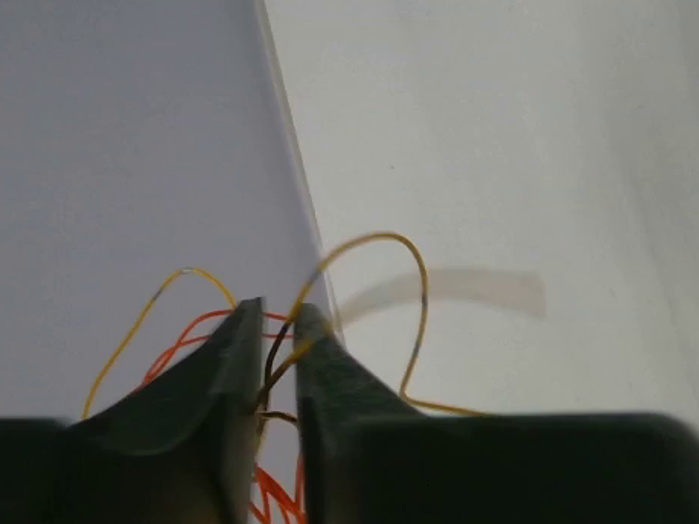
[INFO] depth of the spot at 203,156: 0.599 m
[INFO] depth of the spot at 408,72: 0.352 m
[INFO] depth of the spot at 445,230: 0.351 m
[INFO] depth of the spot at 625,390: 0.243 m
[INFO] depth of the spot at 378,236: 0.449 m
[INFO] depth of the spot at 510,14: 0.257 m
